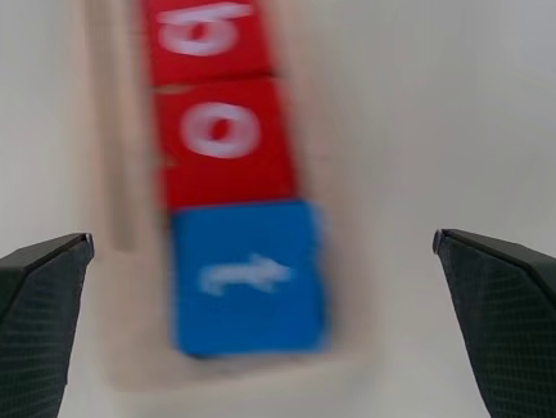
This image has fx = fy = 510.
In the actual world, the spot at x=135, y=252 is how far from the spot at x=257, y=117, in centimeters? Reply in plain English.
A straight line from the spot at x=135, y=252 to the spot at x=257, y=117 would be 4.5 cm long.
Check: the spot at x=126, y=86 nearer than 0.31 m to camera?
yes
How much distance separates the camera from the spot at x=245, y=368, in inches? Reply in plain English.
From the lens, the spot at x=245, y=368 is about 4.6 in away.
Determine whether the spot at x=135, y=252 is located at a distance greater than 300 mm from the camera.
no
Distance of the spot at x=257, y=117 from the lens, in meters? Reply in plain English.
The range from the camera to the spot at x=257, y=117 is 0.128 m.
